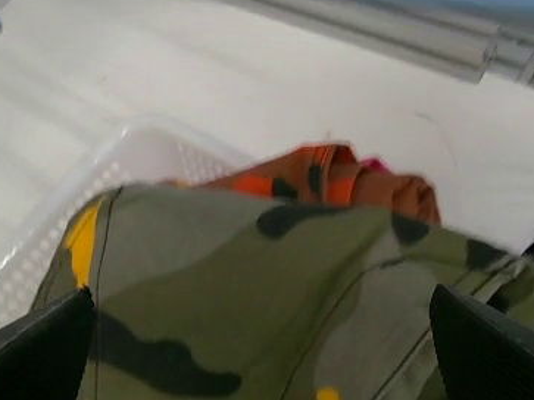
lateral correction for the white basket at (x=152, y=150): Left.
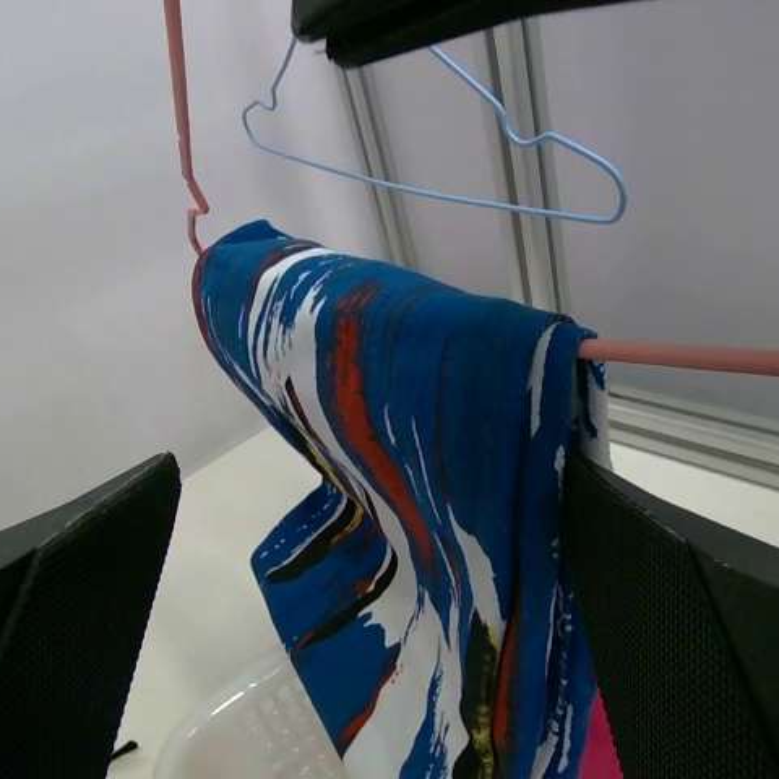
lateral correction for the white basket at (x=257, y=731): Left.
